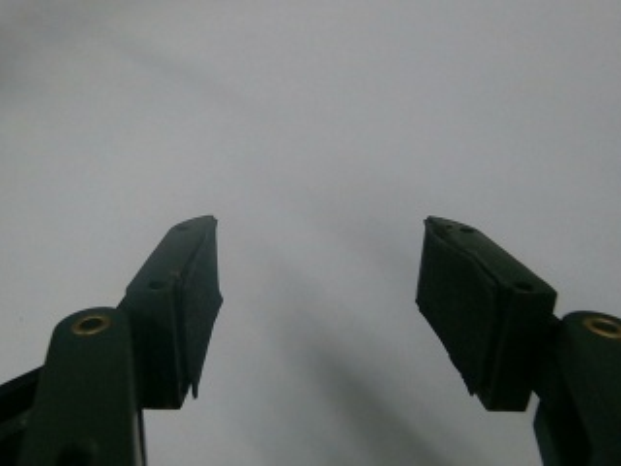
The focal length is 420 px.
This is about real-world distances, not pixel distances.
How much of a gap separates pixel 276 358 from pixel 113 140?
0.153 m

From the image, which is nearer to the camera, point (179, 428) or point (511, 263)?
point (511, 263)

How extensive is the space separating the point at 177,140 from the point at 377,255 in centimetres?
12.1

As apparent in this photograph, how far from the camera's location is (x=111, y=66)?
260 millimetres

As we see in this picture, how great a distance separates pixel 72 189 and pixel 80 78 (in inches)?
3.84

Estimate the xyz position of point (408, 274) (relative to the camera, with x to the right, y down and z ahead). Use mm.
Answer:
(34, 15, 152)

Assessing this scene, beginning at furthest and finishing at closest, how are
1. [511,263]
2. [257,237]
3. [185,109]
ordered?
[185,109] → [257,237] → [511,263]

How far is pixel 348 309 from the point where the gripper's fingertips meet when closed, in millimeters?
41

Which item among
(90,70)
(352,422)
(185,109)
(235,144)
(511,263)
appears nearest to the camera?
(511,263)

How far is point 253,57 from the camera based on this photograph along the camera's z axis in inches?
9.50

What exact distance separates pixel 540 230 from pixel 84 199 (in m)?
0.197

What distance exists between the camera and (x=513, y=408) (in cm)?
7.9

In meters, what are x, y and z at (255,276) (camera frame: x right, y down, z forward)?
(-0.021, 0.017, 0.161)

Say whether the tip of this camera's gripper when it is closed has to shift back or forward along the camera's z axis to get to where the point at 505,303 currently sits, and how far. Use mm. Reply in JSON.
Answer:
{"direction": "back", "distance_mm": 39}

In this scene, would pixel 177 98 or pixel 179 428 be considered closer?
pixel 179 428

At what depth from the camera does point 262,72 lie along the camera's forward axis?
0.761 feet

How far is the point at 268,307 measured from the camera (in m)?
0.153

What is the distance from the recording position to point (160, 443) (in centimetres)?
13.1

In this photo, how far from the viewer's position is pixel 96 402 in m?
0.052

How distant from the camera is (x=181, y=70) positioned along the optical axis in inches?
9.64

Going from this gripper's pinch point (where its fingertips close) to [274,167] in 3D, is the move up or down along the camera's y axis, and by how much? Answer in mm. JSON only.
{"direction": "up", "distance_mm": 38}

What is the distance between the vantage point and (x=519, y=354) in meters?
0.075

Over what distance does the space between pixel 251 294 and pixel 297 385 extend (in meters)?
0.038

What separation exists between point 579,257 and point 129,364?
0.478 ft

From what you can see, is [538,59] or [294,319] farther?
[538,59]

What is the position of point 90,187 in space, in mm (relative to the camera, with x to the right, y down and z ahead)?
(-110, -23, 202)

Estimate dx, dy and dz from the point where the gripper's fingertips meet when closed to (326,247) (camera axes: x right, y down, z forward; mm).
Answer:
(5, -3, 51)
